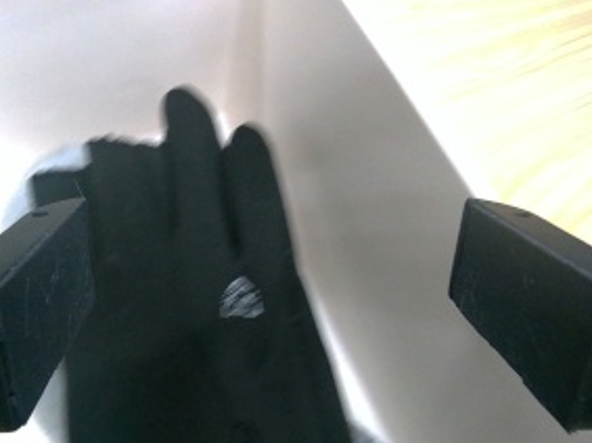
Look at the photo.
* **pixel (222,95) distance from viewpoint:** 11.5 inches
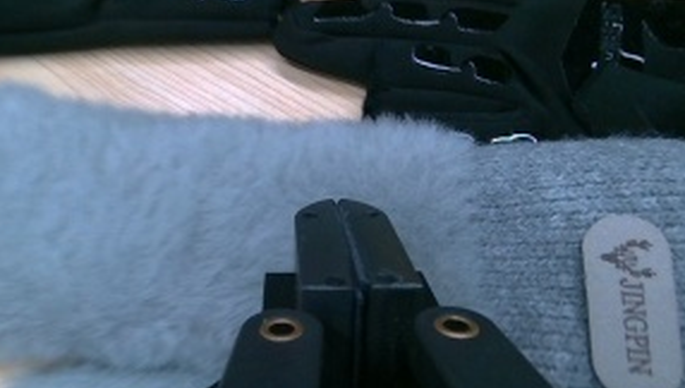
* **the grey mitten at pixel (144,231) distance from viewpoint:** 4.7 inches
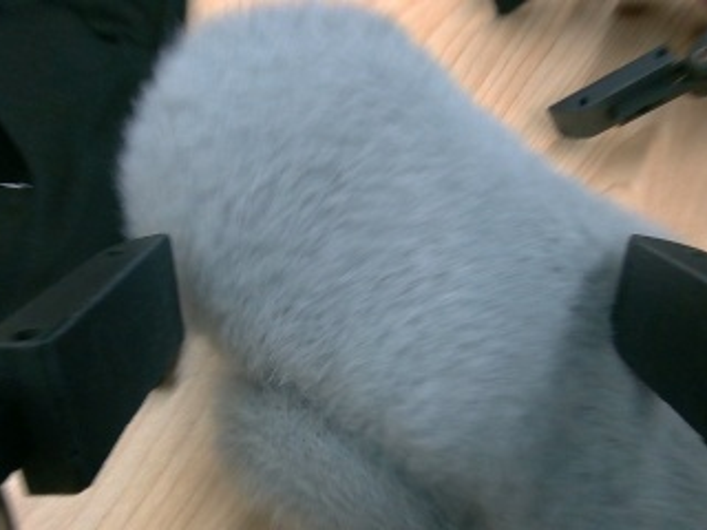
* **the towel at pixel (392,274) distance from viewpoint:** 3.9 inches
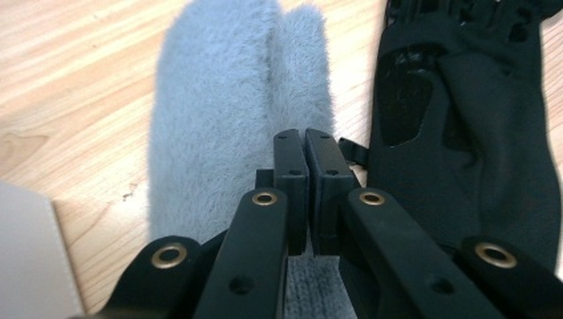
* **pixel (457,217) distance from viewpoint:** 5.0 inches
